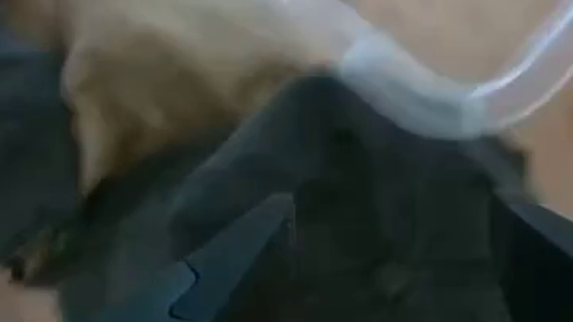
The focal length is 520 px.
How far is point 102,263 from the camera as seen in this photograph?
0.312 meters

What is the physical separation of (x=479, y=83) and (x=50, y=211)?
254 mm

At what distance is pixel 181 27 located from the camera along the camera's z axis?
12.26 inches

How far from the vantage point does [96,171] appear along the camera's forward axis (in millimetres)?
329

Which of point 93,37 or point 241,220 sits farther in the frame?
point 93,37

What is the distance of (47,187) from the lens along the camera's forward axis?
0.315m

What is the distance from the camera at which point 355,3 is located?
1.003 feet

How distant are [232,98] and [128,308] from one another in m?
0.259

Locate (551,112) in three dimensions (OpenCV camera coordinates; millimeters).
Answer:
(145, -26, 268)

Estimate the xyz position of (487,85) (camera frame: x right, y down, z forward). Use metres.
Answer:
(0.113, -0.042, 0.279)

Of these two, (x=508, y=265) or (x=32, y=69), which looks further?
(x=32, y=69)

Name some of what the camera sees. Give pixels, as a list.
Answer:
- dark grey cap (380, 270)

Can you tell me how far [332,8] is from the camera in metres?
0.311

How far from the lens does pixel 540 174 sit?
0.269 m

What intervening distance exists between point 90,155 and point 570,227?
0.965 feet

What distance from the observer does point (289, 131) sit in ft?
0.830

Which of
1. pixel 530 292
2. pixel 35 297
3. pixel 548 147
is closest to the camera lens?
pixel 530 292

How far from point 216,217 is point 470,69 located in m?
0.160
